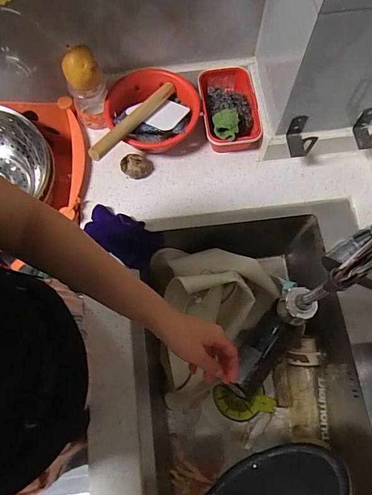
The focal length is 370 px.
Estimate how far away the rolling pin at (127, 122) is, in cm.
69.2
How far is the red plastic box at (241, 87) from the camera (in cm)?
74.7
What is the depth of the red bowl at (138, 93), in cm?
73.9
